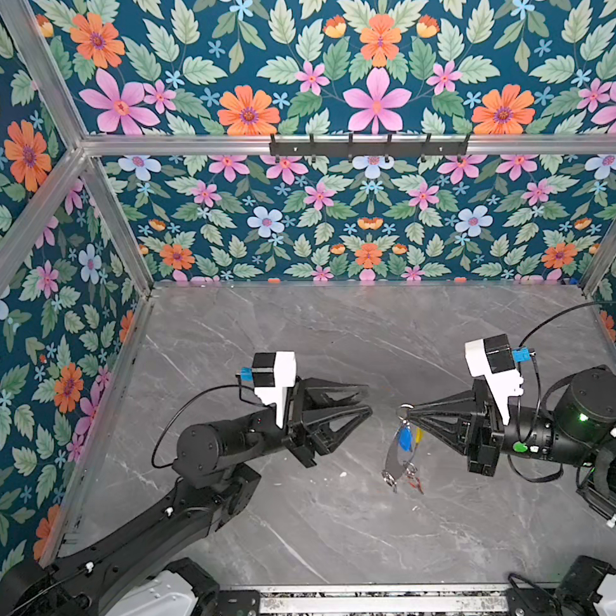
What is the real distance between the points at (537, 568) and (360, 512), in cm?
32.0
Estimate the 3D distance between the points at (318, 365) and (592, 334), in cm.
67.3
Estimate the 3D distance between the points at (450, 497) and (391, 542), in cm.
14.1
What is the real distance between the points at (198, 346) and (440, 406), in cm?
74.0
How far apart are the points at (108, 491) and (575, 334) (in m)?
1.082
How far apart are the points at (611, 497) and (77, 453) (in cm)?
98.0
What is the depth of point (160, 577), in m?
0.633
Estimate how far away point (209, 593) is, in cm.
66.6
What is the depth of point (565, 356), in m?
1.093
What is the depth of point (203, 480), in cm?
53.3
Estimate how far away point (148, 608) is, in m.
0.563
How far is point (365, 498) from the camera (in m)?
0.883
